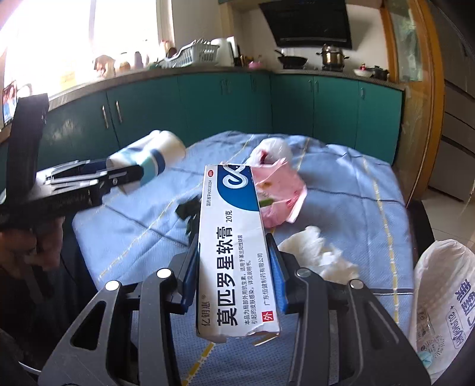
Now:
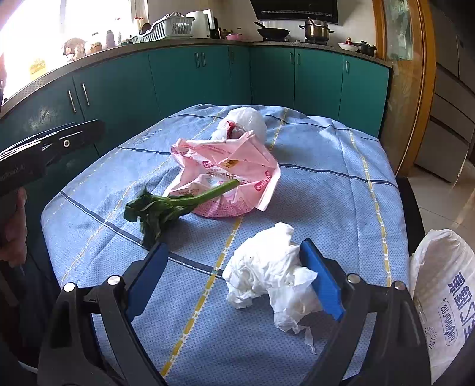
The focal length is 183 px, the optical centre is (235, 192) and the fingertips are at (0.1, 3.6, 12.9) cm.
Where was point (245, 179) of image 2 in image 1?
[278, 197]
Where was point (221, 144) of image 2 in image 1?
[258, 169]
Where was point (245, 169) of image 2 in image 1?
[278, 189]
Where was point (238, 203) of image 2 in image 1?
[272, 217]
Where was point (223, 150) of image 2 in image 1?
[260, 174]
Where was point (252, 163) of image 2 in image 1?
[283, 185]
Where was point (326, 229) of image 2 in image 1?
[342, 239]
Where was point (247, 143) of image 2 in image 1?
[281, 168]
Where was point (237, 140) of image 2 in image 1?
[272, 166]
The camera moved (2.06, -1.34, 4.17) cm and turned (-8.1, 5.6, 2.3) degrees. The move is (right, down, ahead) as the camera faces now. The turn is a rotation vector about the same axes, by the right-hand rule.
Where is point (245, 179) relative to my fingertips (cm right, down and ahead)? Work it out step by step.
In image 1: (278, 197)
Lens distortion: too large to triangulate
Depth by eye ≈ 18.0 cm
Right of the camera = (x - centre x) × depth / focal length = (245 - 235) × 18.0 / 183 = 1.0 cm
Down from the camera = (y - centre y) × depth / focal length = (179 - 192) × 18.0 / 183 = -1.3 cm
From the fingertips = (right, down, depth) - fingertips = (1.0, -1.3, 18.0) - (0.1, 3.6, 12.9) = (0.9, -4.9, 5.1) cm
Between the fingers? no
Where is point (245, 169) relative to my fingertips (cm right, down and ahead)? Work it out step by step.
In image 1: (278, 189)
Lens distortion: too large to triangulate
Depth by eye ≈ 18.2 cm
Right of the camera = (x - centre x) × depth / focal length = (245 - 235) × 18.2 / 183 = 1.0 cm
Down from the camera = (y - centre y) × depth / focal length = (169 - 192) × 18.2 / 183 = -2.3 cm
From the fingertips = (right, down, depth) - fingertips = (1.0, -2.3, 18.2) - (0.1, 3.6, 12.9) = (0.9, -5.9, 5.3) cm
Between the fingers? no
